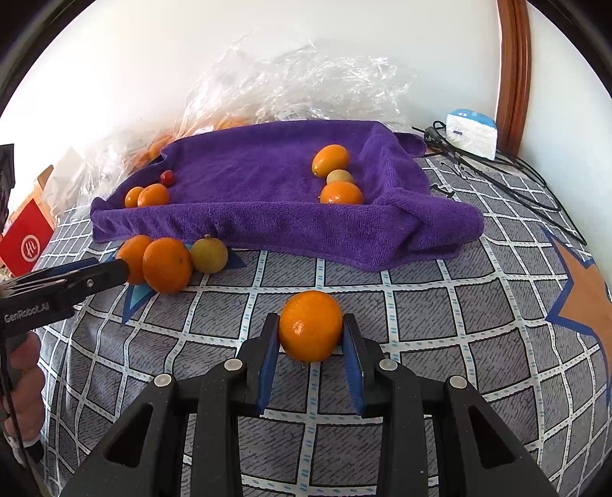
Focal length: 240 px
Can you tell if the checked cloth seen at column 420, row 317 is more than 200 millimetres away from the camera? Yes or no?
No
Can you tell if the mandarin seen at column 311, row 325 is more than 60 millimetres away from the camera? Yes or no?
Yes
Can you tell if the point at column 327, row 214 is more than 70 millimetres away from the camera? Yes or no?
Yes
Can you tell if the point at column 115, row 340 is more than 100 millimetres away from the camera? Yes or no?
Yes
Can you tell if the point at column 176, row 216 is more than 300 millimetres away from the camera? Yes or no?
No
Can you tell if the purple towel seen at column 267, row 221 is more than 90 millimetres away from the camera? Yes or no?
Yes
